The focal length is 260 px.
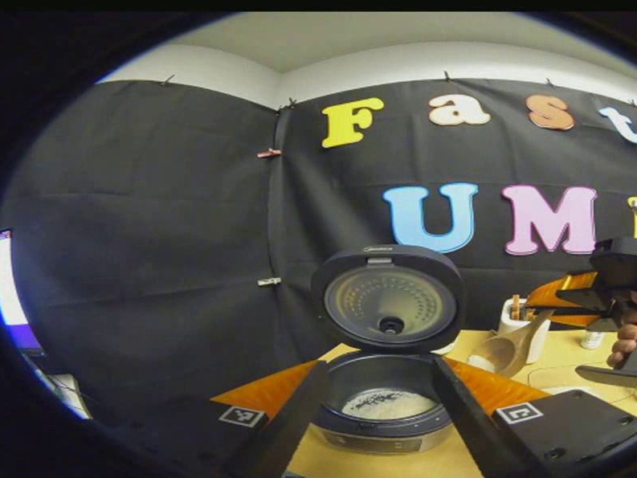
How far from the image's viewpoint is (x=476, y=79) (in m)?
0.717

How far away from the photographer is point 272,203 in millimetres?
1165

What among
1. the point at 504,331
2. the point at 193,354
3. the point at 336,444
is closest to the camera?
the point at 336,444

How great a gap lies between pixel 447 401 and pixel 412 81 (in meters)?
1.221

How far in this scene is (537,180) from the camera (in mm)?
630

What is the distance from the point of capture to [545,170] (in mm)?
613

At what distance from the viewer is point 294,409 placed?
0.086 meters

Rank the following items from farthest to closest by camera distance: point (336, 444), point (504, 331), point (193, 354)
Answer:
point (193, 354), point (504, 331), point (336, 444)

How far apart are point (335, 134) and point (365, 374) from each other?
1009 mm

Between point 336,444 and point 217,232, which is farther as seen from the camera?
point 217,232

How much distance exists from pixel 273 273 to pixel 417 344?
0.882 metres

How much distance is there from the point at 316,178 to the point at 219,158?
44.0 centimetres

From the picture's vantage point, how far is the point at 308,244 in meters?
1.112

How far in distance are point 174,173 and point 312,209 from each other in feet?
1.967

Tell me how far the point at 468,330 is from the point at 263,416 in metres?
0.957

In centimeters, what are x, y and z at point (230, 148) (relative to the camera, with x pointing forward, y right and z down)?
(102.9, -41.0, -45.5)

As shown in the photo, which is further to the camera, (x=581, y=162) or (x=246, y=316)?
(x=246, y=316)

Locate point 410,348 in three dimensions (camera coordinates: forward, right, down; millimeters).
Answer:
(401, 159, 225)

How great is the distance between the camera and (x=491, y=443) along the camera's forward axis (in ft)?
0.138

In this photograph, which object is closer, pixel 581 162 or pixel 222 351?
pixel 581 162

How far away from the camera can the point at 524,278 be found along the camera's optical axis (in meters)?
0.669

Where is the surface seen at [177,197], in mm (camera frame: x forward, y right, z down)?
(862, -545, -188)

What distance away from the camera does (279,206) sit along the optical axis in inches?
45.45
